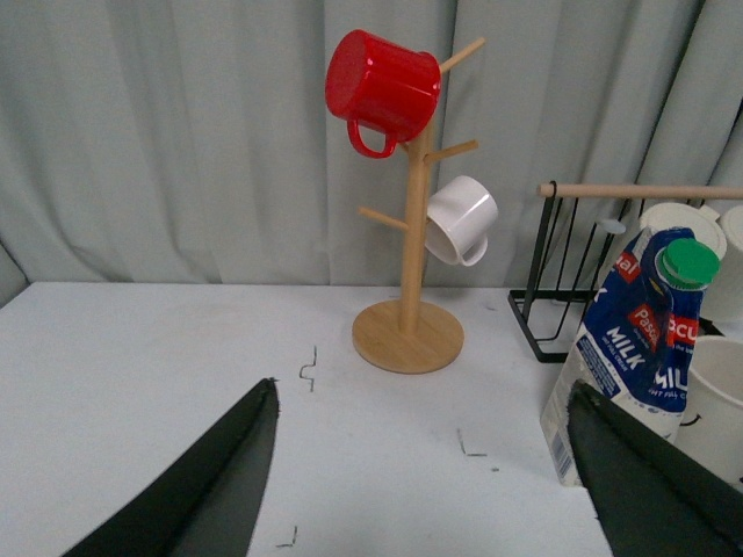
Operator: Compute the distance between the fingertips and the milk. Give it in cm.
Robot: 29.1 centimetres
